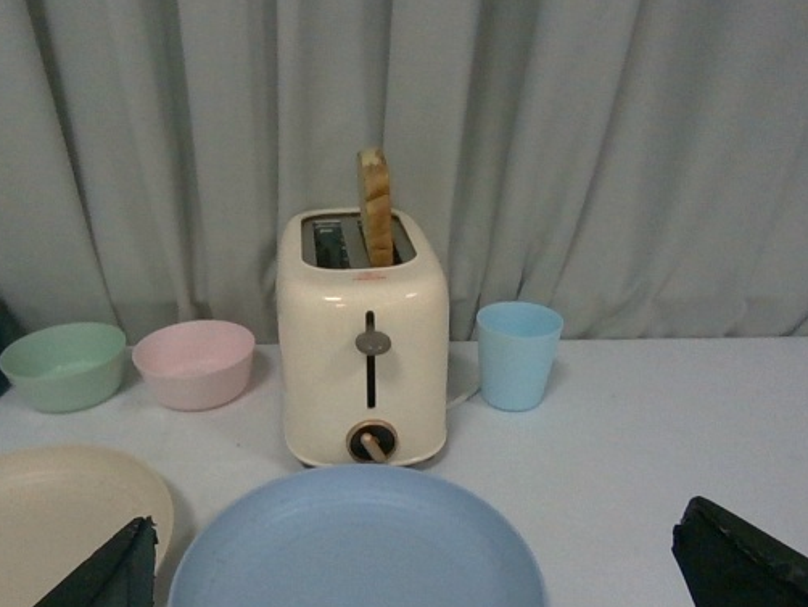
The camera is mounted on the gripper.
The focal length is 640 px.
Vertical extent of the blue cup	8.2 centimeters
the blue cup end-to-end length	10.5 centimeters
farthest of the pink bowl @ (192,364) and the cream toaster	The pink bowl
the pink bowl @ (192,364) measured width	11.4 centimeters
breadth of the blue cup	6.6 centimeters
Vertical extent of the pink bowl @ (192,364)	4.4 centimeters
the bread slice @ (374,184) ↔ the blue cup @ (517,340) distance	18.6 centimeters
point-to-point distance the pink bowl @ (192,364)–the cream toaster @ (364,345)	29.7 centimeters
